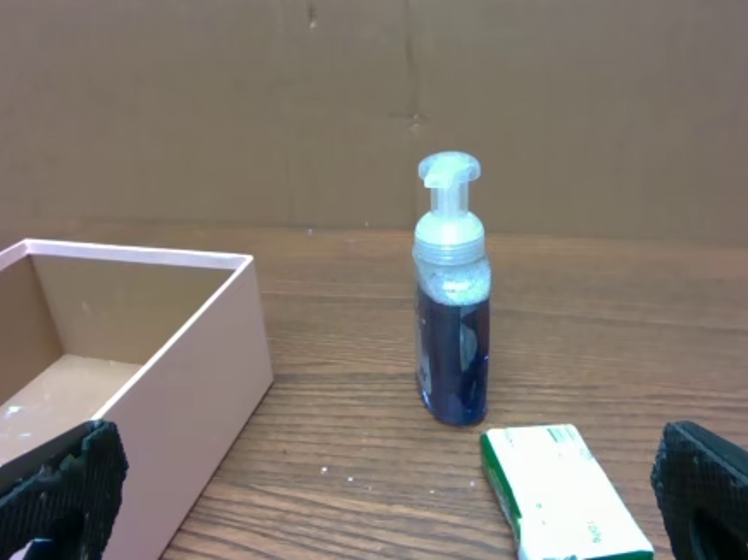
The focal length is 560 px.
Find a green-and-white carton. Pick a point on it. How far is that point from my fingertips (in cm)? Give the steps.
Where the fingertips would meet: at (379, 453), depth ≈ 9.5 cm
Green-and-white carton: at (567, 516), depth ≈ 26.0 cm
Forward = object depth - fingertip depth = 26.0 - 9.5 = 16.5 cm
Right of the fingertips ≈ 8.8 cm
Down from the fingertips ≈ 9.1 cm
Straight-line distance = √(forward² + right² + down²) = √(16.5² + 8.8² + 9.1²) = 20.8 cm
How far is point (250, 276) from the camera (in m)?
0.358
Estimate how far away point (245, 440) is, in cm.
35.7
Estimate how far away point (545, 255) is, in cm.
56.9
